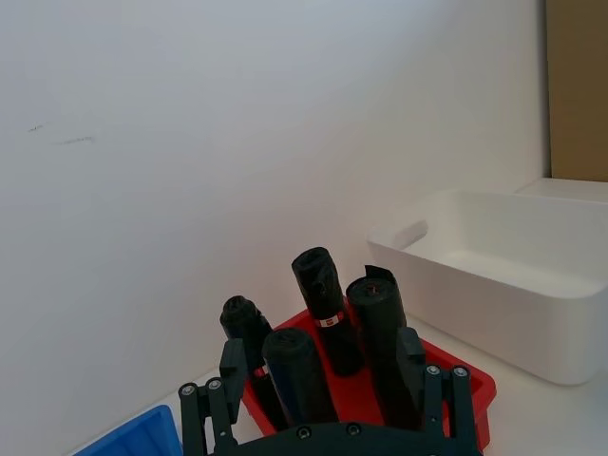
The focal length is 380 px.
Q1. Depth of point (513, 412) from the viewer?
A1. The camera sees point (513, 412) at a depth of 0.351m.

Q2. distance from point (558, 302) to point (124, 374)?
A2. From point (558, 302) to point (124, 374) it is 0.492m.

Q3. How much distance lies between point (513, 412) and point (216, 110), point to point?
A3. The vector from point (513, 412) to point (216, 110) has a length of 0.467m.

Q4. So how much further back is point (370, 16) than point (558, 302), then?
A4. Relative to the camera, point (370, 16) is deeper than point (558, 302) by 0.246m.

